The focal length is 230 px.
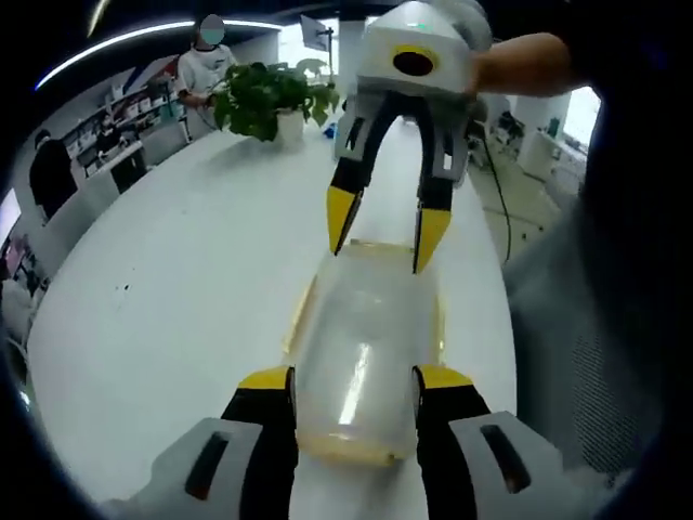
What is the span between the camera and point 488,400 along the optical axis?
0.175m

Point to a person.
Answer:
(206, 60)

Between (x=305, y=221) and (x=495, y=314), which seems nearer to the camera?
(x=495, y=314)

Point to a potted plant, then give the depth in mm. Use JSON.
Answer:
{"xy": [265, 100], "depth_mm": 456}

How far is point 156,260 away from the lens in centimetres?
29.4

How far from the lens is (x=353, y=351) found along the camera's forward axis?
0.220 meters

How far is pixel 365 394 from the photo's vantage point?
0.619 ft

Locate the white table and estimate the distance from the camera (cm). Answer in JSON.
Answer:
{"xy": [162, 293], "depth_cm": 25.1}

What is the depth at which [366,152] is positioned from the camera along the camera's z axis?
156 mm

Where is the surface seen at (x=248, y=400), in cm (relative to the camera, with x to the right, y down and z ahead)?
(-4.1, 5.6, 7.1)

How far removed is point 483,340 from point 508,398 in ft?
0.259

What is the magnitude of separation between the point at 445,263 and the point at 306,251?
0.196m

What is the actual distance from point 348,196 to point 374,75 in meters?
0.090

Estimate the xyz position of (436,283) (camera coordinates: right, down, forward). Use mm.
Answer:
(108, 32, 282)

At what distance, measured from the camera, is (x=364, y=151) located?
6.08 inches

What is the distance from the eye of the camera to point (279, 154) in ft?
1.895

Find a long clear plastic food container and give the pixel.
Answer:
(363, 325)

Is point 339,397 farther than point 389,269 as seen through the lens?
No

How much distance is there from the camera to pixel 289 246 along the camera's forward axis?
0.321 metres

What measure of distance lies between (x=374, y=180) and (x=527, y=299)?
1.209 ft

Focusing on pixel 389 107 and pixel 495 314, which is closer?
pixel 389 107
